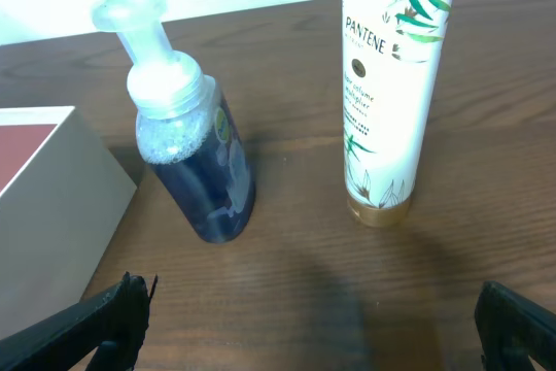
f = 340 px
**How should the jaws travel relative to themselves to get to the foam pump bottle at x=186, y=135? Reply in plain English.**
Should be 2.8 inches to the left, 0.7 inches up and 4.4 inches forward.

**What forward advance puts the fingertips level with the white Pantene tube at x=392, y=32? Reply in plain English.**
Around 3.2 inches forward.

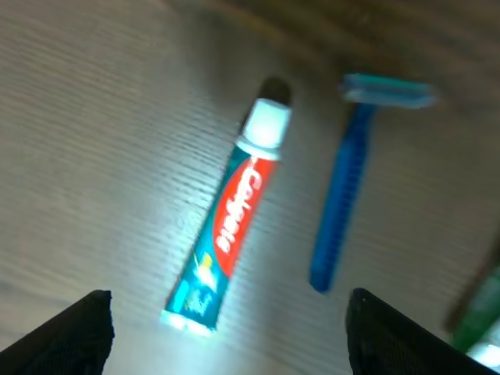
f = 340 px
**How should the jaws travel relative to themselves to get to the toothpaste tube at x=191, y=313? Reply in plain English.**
Should be 0.7 inches to the left, 3.3 inches down and 3.0 inches forward.

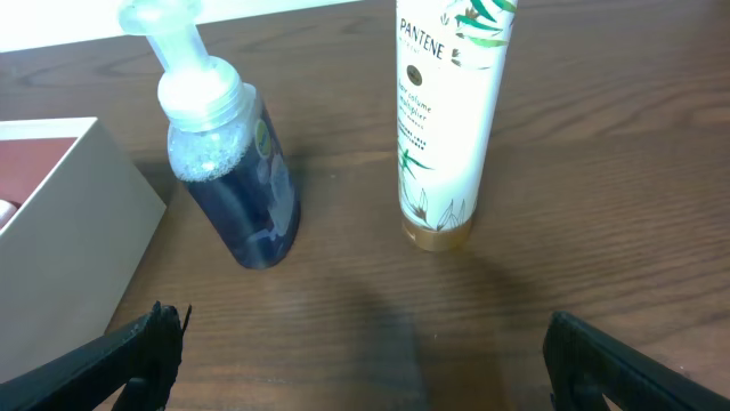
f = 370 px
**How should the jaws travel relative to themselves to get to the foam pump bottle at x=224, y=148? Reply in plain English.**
Should be 2.8 inches to the left, 0.7 inches up and 4.4 inches forward.

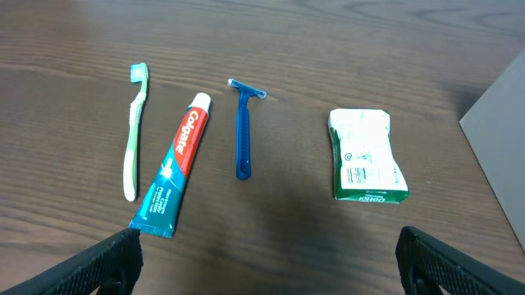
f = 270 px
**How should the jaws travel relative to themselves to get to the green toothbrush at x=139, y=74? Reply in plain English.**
Should be 5.8 inches to the left, 0.5 inches up and 9.8 inches forward.

